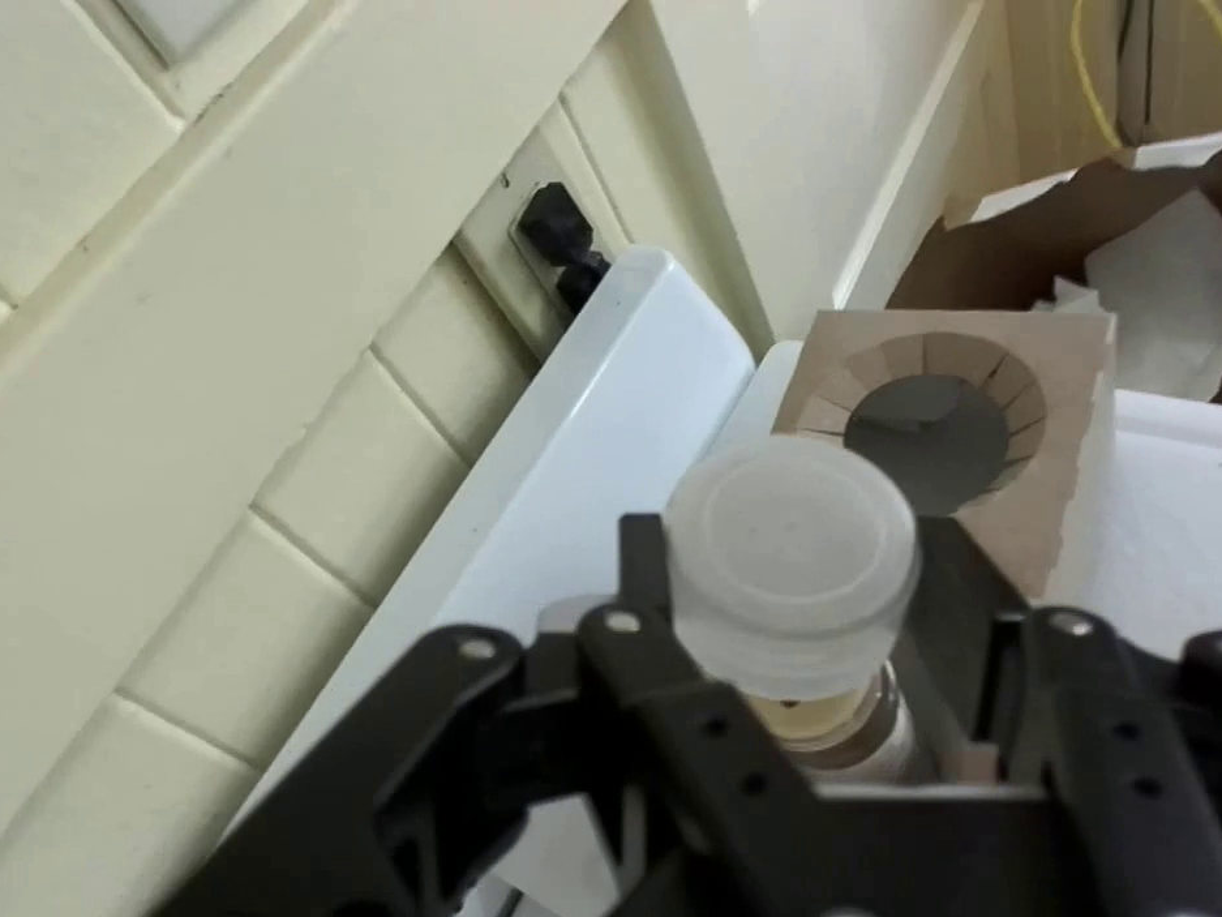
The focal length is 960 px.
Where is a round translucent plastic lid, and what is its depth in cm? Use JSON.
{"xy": [790, 519], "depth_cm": 16.7}
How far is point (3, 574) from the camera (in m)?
0.287
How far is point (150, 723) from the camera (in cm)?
35.8
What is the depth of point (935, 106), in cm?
129.0
